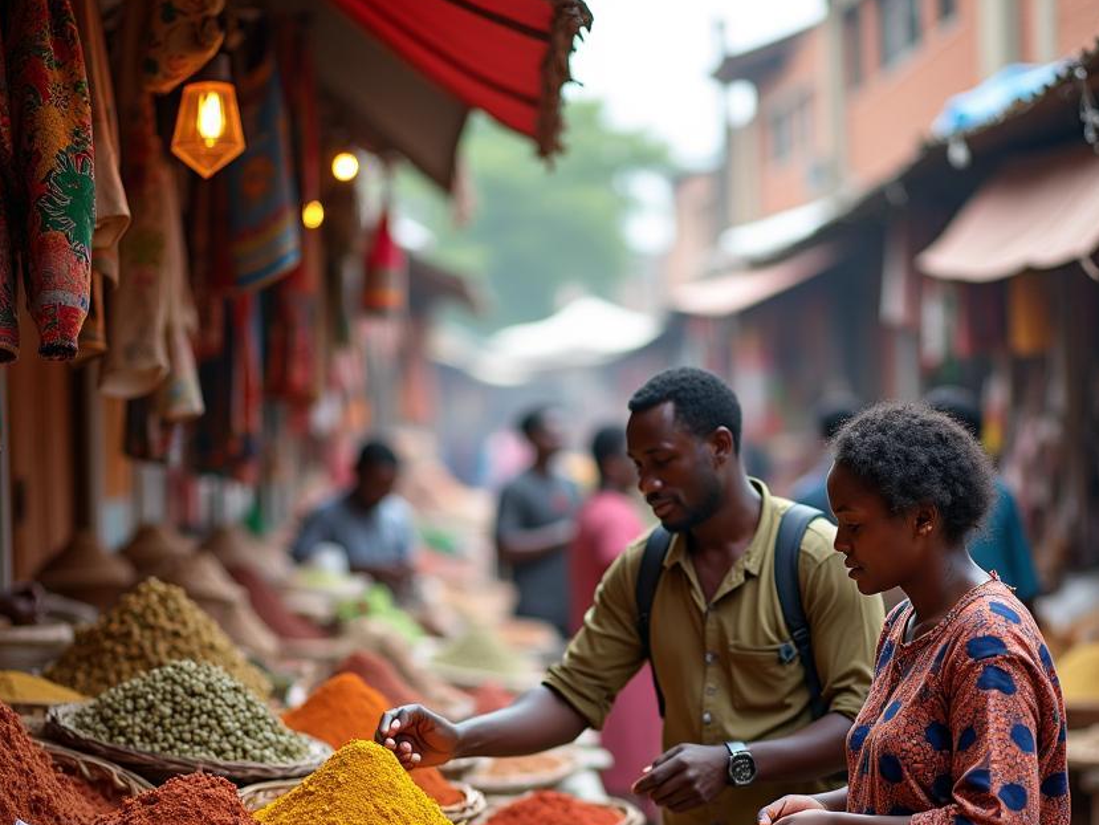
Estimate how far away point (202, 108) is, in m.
3.625
